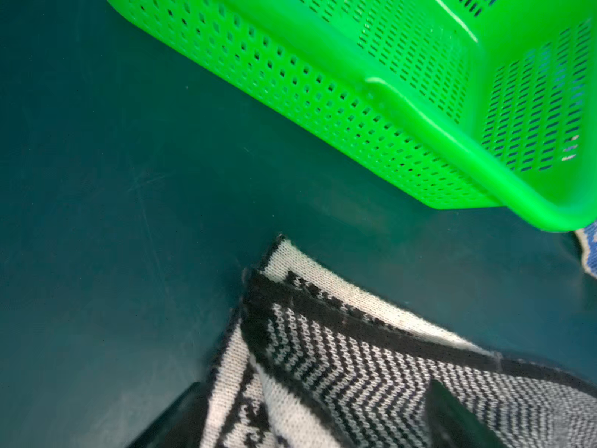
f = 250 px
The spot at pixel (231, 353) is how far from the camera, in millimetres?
153 mm
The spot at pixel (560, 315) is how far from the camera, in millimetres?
256 mm
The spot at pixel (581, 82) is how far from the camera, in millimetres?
174 mm
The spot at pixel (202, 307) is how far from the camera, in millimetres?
160 mm
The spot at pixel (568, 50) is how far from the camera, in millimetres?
191 mm
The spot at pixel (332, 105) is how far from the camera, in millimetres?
145 mm
